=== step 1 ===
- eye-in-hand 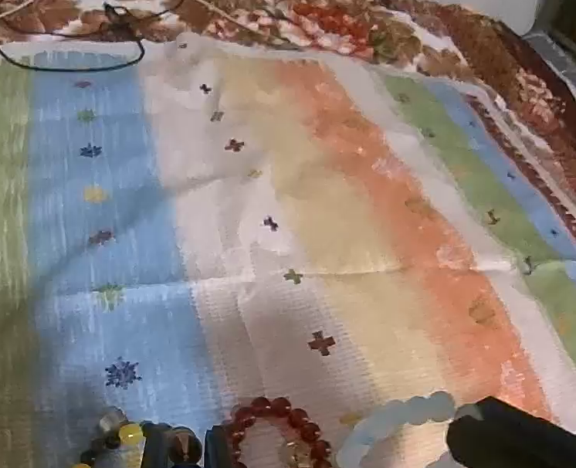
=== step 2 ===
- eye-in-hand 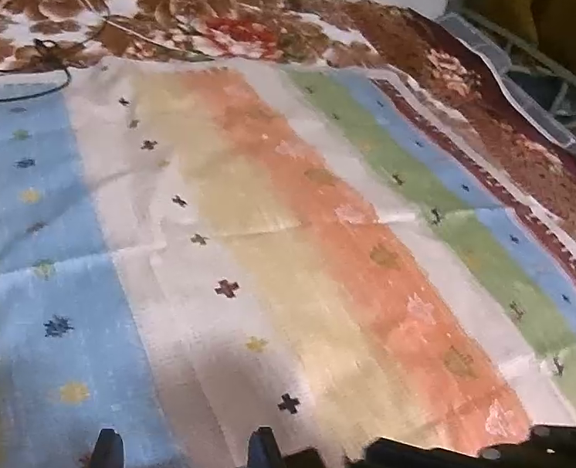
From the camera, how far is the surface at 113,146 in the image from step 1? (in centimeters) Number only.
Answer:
42.4
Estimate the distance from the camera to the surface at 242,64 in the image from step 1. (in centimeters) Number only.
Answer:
62.1
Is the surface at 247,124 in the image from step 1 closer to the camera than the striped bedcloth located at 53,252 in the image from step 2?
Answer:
No
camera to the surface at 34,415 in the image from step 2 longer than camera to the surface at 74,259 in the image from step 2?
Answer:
No
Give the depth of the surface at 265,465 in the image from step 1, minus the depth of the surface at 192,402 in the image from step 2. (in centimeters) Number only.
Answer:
-4.7
